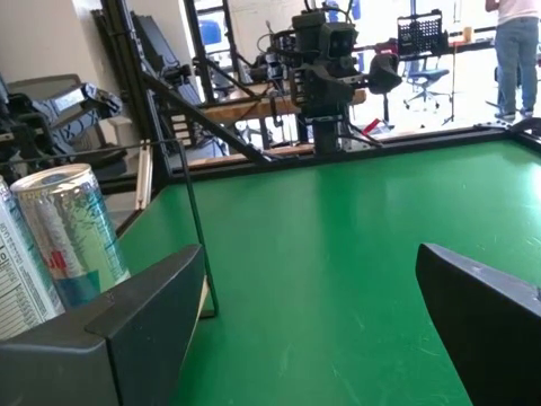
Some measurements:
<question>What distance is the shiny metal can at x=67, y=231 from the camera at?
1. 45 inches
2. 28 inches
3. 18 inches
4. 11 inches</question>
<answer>4</answer>
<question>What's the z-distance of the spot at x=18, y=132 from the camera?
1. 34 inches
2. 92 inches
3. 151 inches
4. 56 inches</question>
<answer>1</answer>
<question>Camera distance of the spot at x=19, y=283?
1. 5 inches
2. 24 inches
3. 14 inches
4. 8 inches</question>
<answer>4</answer>
